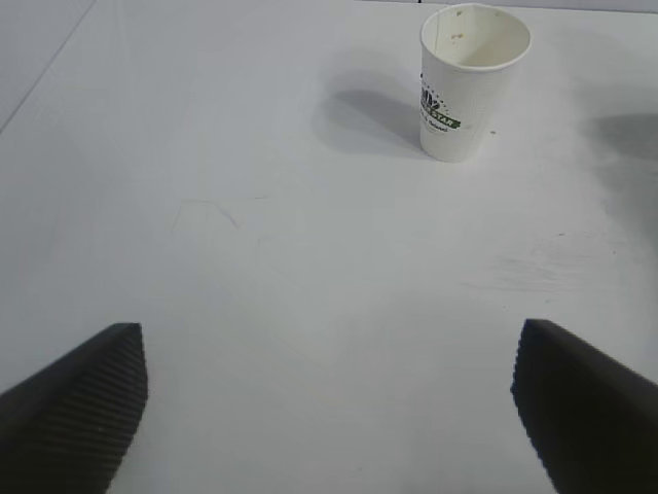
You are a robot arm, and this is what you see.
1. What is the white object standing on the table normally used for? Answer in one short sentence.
It is normally used for holding a drink.
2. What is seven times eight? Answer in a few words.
It is fifty-six.
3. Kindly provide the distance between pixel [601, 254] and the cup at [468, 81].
They're about 171 millimetres apart.
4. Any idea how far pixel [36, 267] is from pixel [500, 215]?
My estimate is 376 millimetres.
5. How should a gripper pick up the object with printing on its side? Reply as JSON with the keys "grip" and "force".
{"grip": "around the sides, keeping it upright", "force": "gentle, so the thin wall isn't crushed"}
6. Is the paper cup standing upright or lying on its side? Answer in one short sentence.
The paper cup is standing upright.
